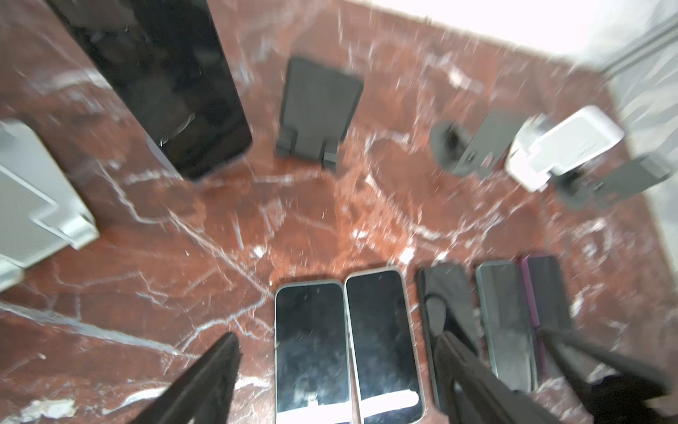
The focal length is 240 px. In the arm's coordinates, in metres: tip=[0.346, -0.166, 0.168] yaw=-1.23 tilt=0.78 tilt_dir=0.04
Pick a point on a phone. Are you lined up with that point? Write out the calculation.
Phone: at (380, 325)
Going straight down, the gripper lands at: (291, 309)
Offset right in the image ≈ 0.096 m
Offset up in the image ≈ -0.019 m
Image right, in the arm's axes = (cos(yaw), sin(yaw)) = (cos(-1.23), sin(-1.23)) = (0.334, -0.942)
Image up, in the arm's axes = (-sin(yaw), cos(yaw)) = (0.942, 0.334)
Move = offset right × image right + offset up × image up = 0.096 × (0.334, -0.942) + (-0.019) × (0.942, 0.334) = (0.014, -0.097) m
Goal = tip + move = (0.346, -0.166) + (0.014, -0.097) = (0.360, -0.263) m
Length of the move = √(0.014² + (-0.097)²) = 0.098 m
Lined up (within 0.02 m)? 0.098 ≥ 0.02, so no
